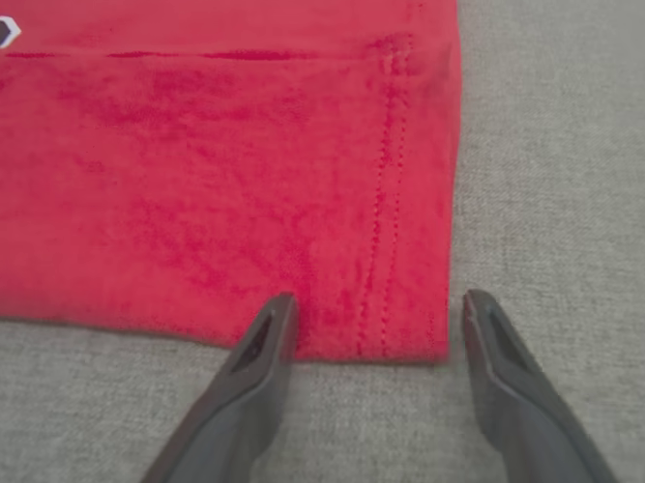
Find the red garment and give the pixel. Not visible? Then just say 'unknown'.
=> 92,168
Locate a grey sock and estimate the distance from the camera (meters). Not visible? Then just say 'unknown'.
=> unknown
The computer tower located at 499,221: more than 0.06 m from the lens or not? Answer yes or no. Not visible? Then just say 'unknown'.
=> unknown
